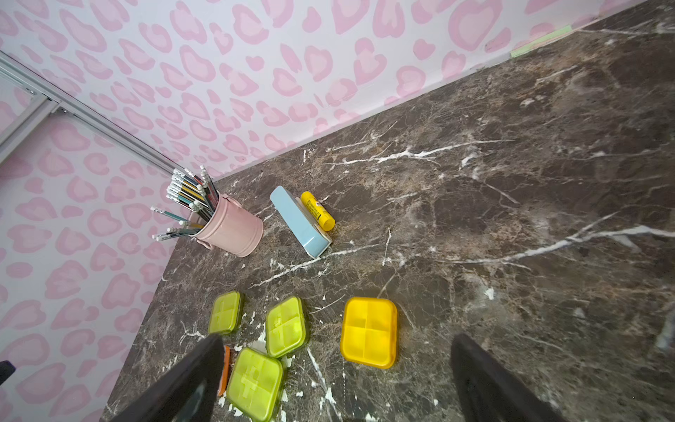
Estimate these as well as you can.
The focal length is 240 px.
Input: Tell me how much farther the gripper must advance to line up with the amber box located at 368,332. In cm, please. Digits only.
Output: 13.4
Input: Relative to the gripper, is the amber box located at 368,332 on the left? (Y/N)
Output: N
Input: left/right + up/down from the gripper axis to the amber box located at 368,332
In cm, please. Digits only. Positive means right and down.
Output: (3.9, 16.3)
